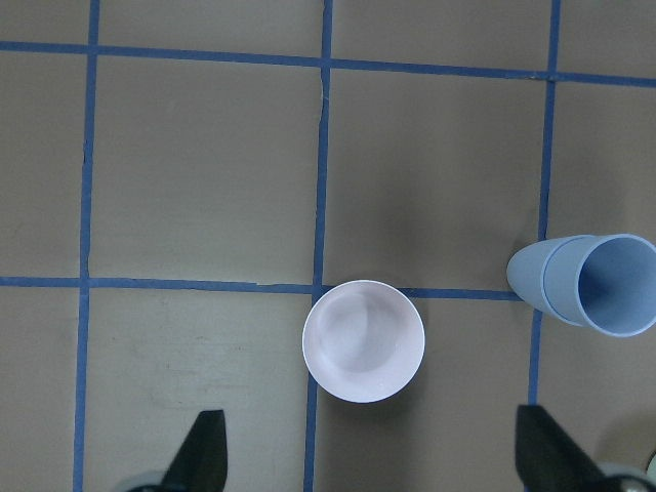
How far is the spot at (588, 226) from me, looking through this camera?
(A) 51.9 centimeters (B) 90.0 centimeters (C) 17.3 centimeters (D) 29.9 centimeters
(A) 51.9 centimeters

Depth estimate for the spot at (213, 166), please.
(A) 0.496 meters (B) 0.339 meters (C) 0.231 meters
(A) 0.496 meters

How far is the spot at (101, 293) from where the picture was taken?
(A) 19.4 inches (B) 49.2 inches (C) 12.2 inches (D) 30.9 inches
(A) 19.4 inches

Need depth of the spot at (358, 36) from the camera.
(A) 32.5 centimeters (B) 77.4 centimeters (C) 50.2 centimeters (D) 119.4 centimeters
(C) 50.2 centimeters

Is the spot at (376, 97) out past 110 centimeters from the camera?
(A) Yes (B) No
(B) No

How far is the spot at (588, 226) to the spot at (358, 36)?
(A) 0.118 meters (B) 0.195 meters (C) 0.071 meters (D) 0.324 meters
(D) 0.324 meters

